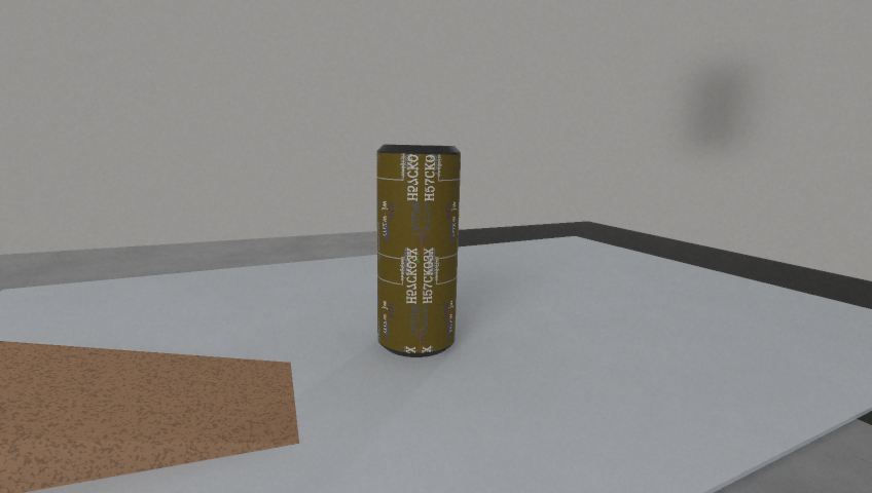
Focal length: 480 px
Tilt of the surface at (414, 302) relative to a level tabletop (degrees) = 90
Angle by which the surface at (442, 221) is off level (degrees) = 90
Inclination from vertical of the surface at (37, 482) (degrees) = 0
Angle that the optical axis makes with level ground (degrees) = 12
